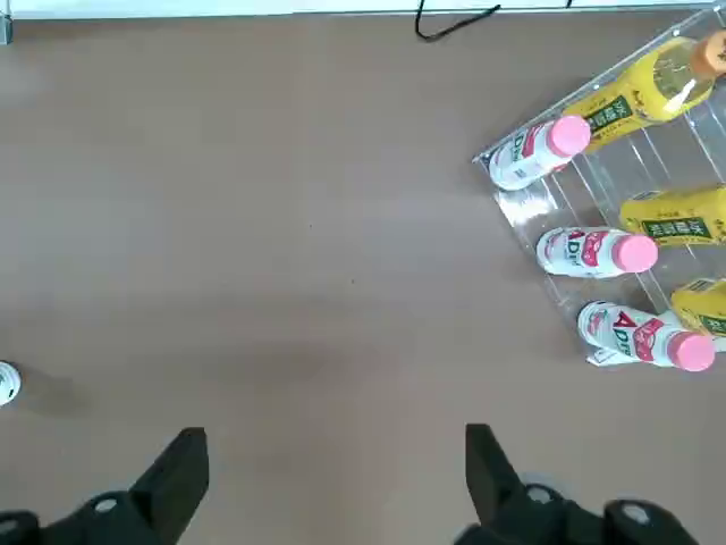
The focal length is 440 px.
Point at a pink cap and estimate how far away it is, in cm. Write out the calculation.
Location: (568, 136)
Endpoints: (547, 136), (590, 136)
Size in the image = 590 − 547 = 43 px
Real size ≈ 4.2 cm
Distance = focal length × real size ÷ size in the image = 440 × 4.2 ÷ 43 = 43.0 cm
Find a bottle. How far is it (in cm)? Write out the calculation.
Location: (583, 252)
Endpoints: (596, 227), (596, 277)
Size in the image = 277 − 227 = 50 px
Real size ≈ 5.7 cm
Distance = focal length × real size ÷ size in the image = 440 × 5.7 ÷ 50 = 50.2 cm
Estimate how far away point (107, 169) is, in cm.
64.0
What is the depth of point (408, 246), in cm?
64.7
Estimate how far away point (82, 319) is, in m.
0.653
